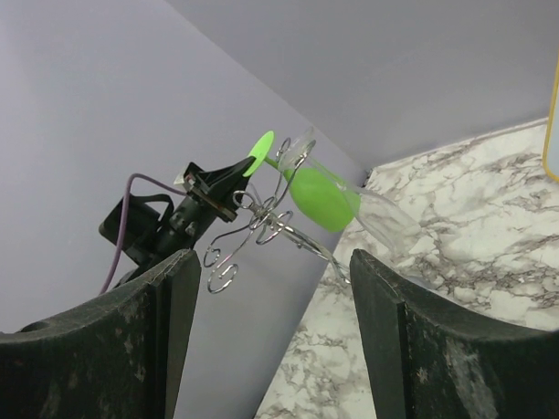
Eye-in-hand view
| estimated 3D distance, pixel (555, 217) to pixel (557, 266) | 79 mm |
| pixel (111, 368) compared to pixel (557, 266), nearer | pixel (111, 368) |
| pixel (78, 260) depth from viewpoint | 687 mm |
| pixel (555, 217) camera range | 500 mm |
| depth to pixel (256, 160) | 508 mm |
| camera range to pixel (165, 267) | 121 mm |
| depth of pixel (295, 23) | 707 mm |
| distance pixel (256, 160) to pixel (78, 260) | 430 mm |
